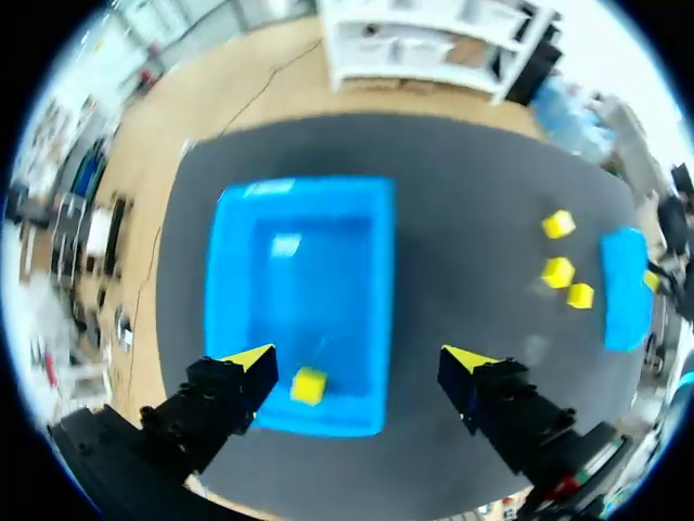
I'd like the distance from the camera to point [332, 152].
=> 28 cm
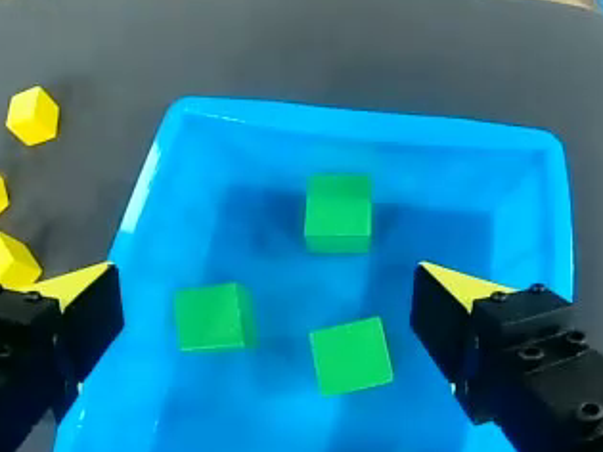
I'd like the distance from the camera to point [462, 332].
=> 9 cm
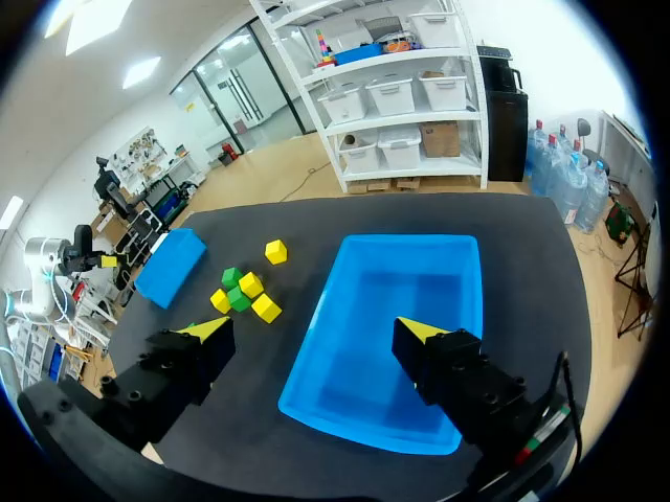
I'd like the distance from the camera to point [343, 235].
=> 40 cm
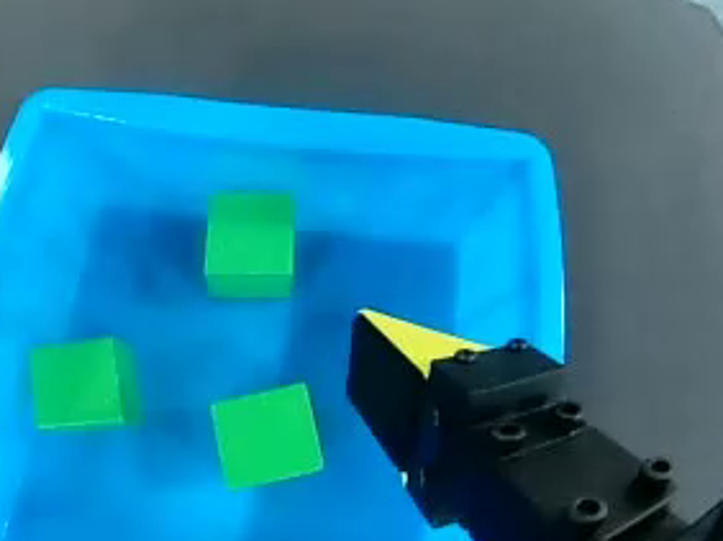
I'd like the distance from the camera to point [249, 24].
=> 25 cm
